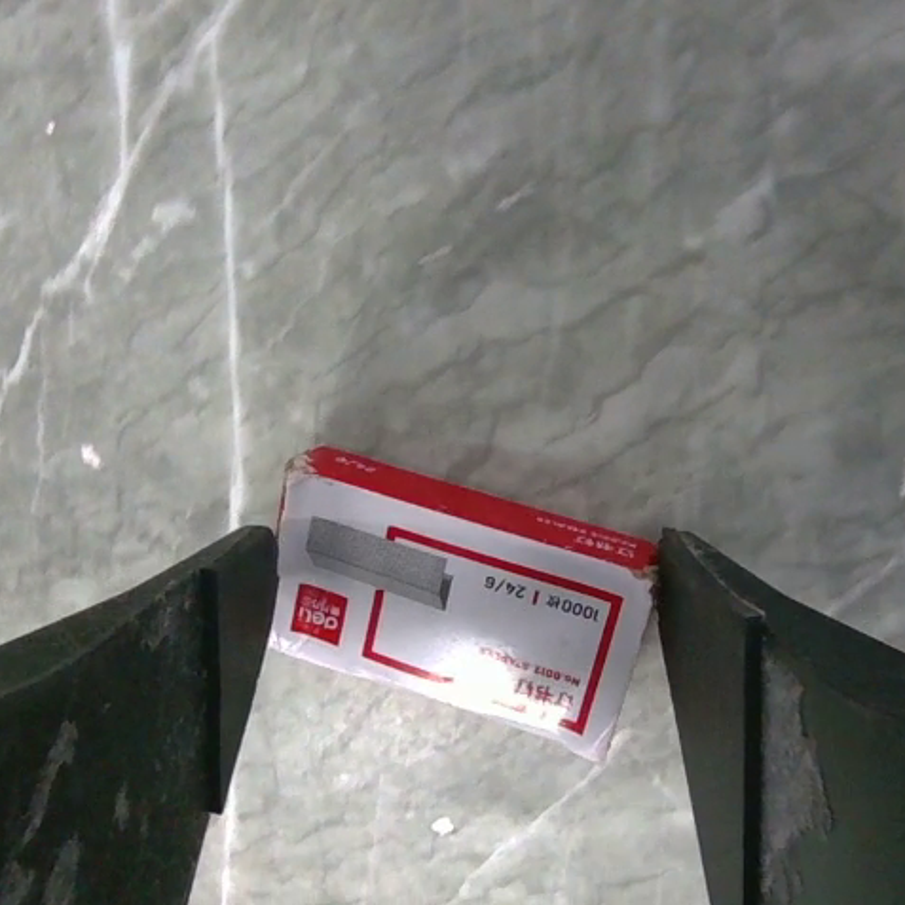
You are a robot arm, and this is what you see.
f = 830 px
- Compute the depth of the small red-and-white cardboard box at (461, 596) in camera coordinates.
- 15.0 cm
